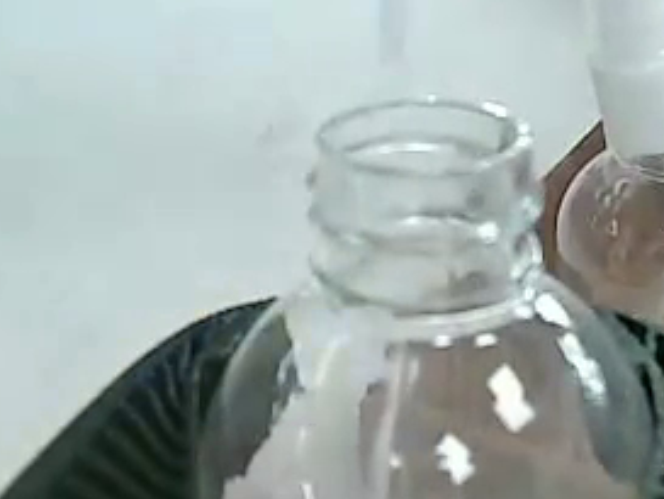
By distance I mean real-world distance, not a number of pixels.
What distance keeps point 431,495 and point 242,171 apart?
309mm

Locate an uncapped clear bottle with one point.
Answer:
(424, 300)

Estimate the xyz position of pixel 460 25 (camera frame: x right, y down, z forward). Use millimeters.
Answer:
(57, -99, 478)

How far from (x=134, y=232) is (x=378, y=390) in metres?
0.287

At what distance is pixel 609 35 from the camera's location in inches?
6.89

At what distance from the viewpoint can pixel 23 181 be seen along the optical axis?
0.414 meters

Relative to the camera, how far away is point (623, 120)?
18.1 centimetres

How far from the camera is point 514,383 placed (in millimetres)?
101

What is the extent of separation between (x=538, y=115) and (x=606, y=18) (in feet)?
0.780

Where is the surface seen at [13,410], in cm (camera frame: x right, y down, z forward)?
(-8.6, 4.3, 31.8)

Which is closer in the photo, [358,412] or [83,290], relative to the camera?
[358,412]

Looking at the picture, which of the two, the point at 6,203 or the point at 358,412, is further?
the point at 6,203

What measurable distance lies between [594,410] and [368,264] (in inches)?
1.00

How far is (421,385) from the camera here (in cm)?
10.0

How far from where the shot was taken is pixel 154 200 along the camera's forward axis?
393mm

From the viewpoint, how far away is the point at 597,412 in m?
0.102

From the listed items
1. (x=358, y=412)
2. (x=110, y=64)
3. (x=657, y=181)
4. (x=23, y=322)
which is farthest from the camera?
(x=110, y=64)

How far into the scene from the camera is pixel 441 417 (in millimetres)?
100
